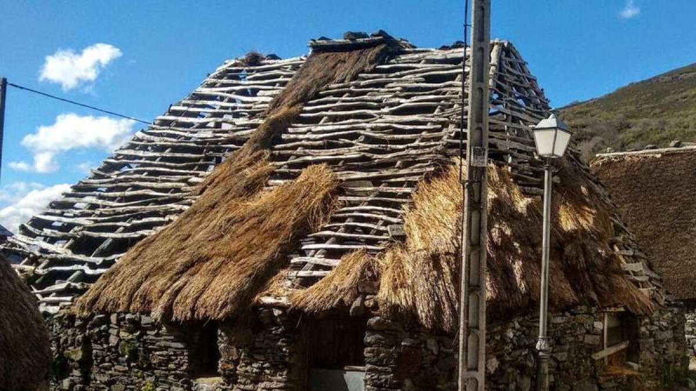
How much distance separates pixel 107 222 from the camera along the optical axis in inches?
549

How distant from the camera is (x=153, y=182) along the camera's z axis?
14.6 meters

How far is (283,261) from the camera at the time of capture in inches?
418

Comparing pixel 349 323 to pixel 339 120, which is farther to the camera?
pixel 339 120

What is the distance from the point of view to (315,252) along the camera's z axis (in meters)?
10.5

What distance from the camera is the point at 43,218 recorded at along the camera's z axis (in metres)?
15.1

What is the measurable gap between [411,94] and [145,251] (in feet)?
19.8

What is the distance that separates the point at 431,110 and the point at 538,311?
4764 mm

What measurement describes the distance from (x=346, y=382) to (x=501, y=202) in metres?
3.65

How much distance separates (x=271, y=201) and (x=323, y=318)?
2509 mm

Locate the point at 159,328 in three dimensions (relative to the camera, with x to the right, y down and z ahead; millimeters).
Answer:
(-3116, 2192, 11102)

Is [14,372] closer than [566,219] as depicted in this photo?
Yes

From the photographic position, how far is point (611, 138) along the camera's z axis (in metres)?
50.2

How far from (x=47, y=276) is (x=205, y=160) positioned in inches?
156

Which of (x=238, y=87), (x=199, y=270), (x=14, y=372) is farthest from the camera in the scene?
(x=238, y=87)

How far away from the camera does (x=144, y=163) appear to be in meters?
15.4

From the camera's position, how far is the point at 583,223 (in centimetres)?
1169

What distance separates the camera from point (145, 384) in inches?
446

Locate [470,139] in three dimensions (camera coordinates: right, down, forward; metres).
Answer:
(1.25, -0.58, 6.88)

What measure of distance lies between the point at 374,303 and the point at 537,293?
2474mm

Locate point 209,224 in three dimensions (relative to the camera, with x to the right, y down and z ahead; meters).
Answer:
(-2.48, 0.52, 12.05)

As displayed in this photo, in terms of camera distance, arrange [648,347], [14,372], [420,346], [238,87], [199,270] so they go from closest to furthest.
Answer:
[14,372], [420,346], [199,270], [648,347], [238,87]
